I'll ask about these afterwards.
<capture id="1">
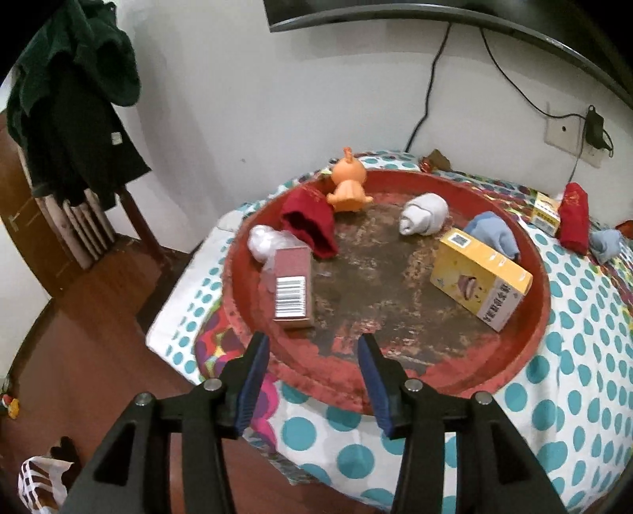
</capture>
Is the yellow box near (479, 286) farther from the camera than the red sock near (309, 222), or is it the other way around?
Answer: The red sock
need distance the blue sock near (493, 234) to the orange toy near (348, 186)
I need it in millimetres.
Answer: 176 mm
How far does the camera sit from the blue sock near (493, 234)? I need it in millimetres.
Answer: 186 mm
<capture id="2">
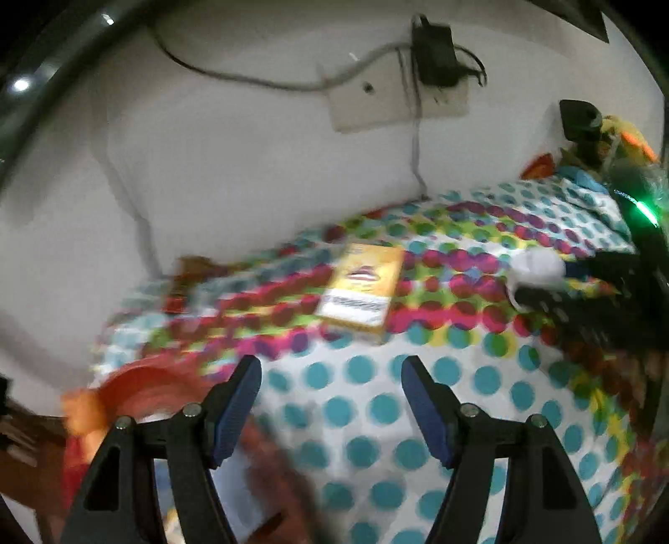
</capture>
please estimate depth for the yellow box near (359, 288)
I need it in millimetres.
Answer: 212 mm
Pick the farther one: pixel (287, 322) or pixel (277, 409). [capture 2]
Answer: Pixel (287, 322)
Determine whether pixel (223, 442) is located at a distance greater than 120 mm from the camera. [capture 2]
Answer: No
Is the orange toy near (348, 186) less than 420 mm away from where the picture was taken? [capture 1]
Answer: Yes
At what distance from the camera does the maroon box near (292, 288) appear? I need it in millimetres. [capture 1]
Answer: 188 mm
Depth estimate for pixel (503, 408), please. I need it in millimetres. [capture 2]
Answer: 144 mm
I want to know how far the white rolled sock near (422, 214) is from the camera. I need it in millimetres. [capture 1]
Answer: 245 mm
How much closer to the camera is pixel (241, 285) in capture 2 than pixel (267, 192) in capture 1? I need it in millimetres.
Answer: 391 mm
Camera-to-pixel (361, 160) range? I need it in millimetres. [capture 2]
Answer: 270 mm
